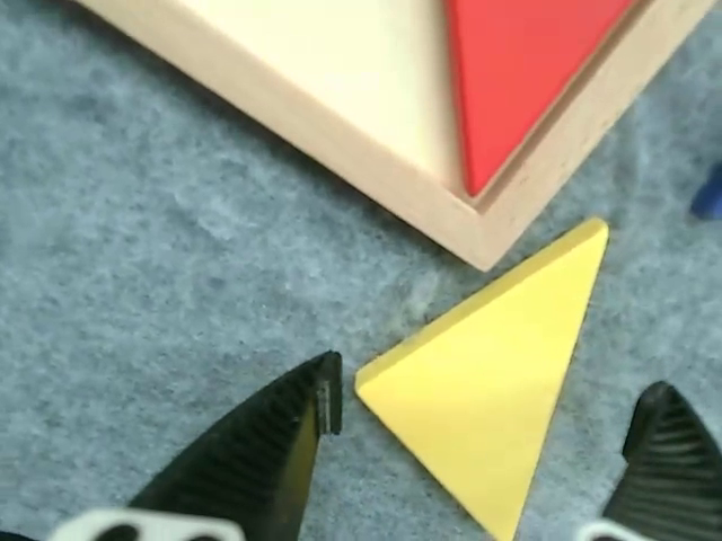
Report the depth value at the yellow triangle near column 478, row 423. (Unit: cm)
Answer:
12.5 centimeters.
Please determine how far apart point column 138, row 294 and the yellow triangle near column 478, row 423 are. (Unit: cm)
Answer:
roughly 8.8 centimeters
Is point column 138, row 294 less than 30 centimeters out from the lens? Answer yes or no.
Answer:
yes
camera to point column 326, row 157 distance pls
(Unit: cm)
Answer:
That's 10.2 centimeters.
